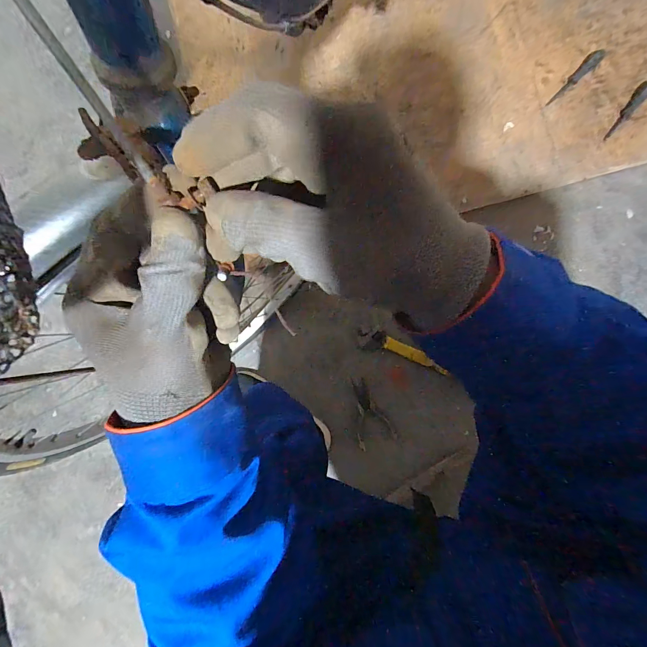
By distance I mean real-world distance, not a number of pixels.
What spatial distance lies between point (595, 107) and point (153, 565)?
3.274ft

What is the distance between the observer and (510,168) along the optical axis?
28.38 inches

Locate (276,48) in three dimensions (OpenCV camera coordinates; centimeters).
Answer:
(-10.7, -63.1, 77.9)

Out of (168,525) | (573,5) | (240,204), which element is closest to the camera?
(240,204)

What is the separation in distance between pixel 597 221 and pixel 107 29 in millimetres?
877

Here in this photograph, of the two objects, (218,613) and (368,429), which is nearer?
(218,613)

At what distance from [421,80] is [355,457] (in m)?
0.846

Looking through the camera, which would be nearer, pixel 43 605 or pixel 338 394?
pixel 338 394

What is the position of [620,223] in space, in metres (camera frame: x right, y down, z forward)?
(0.633, -0.213, 0.722)

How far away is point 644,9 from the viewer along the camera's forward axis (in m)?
0.704

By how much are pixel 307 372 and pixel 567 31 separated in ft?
3.030

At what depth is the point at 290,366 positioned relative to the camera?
0.796 meters

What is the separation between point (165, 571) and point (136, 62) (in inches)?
11.05

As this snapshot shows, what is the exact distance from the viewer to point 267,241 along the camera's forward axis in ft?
0.518

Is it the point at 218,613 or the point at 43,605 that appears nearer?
the point at 218,613

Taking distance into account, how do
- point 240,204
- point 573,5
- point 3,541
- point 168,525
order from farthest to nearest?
1. point 3,541
2. point 573,5
3. point 168,525
4. point 240,204

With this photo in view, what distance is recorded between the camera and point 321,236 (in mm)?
145

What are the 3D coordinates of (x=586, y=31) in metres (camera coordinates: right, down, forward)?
(0.553, -0.615, 0.714)

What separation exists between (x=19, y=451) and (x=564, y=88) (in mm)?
1118

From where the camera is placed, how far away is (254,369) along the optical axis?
0.796m

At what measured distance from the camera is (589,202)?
715 mm

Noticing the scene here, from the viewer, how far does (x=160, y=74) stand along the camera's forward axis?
17.7cm

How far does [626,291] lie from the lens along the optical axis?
0.719 meters
